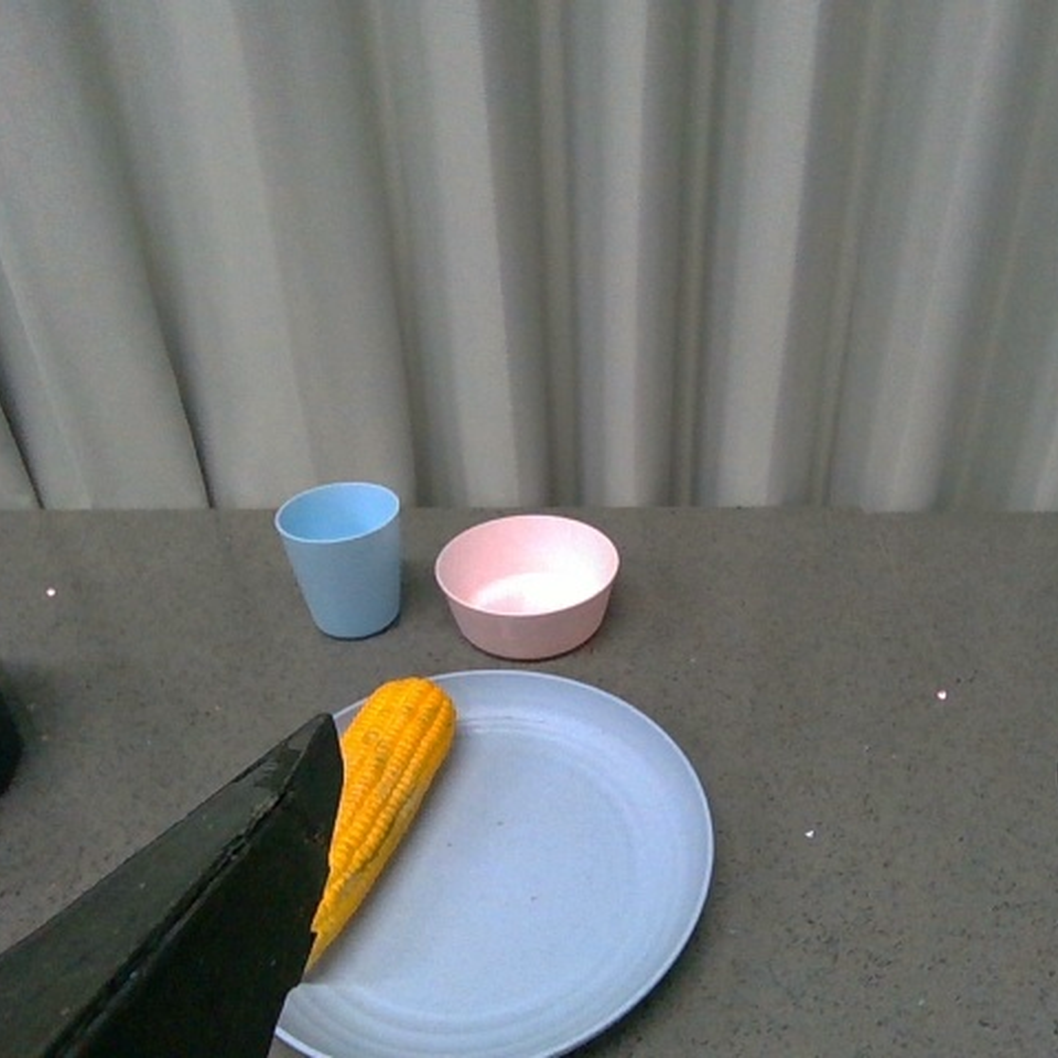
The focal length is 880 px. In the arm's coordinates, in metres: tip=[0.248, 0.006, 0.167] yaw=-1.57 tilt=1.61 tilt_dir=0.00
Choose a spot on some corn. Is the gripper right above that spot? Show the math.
Corn: pixel (386, 794)
Spot straight below the gripper: below the image
Error right in the image ≈ -0.116 m
Error up in the image ≈ 0.226 m
Image right, in the arm's axes = (cos(yaw), sin(yaw)) = (cos(-1.57), sin(-1.57)) = (0.001, -1.000)
Image up, in the arm's axes = (-sin(yaw), cos(yaw)) = (1.000, 0.001)
Move = error right · image right + error up · image up = -0.116 · (0.001, -1.000) + 0.226 · (1.000, 0.001) = (0.226, 0.116) m
Goal = tip + move = (0.248, 0.006) + (0.226, 0.116) = (0.474, 0.122) m
Distance to move = √(0.226² + 0.116²) = 0.254 m
Lined up (within 0.02 m)? 0.254 ≥ 0.02, so no
